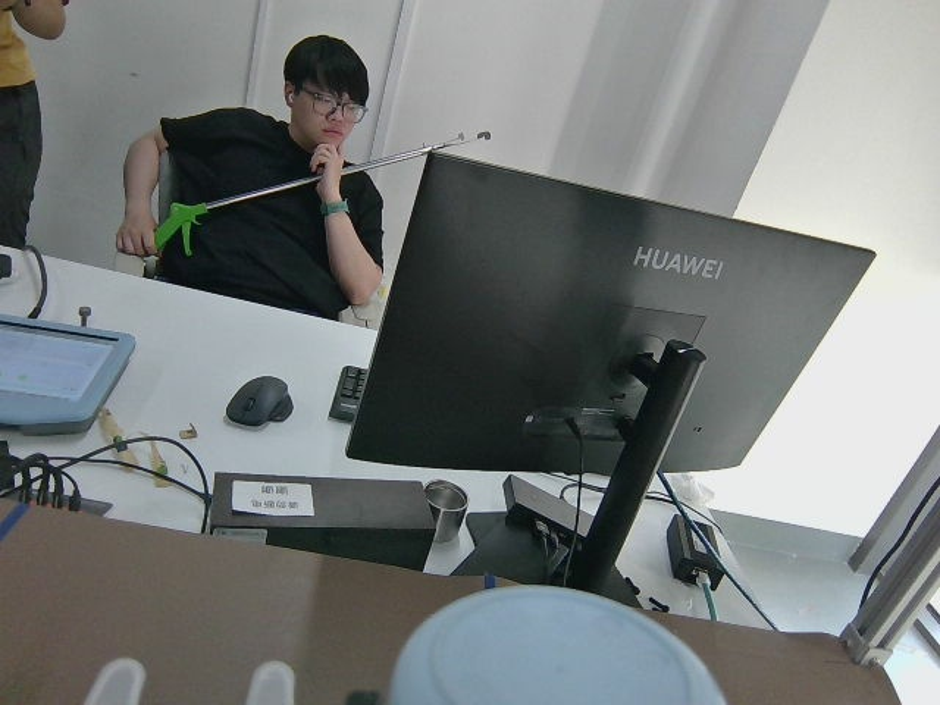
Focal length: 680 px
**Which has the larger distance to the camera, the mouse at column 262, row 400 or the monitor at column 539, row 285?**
The mouse.

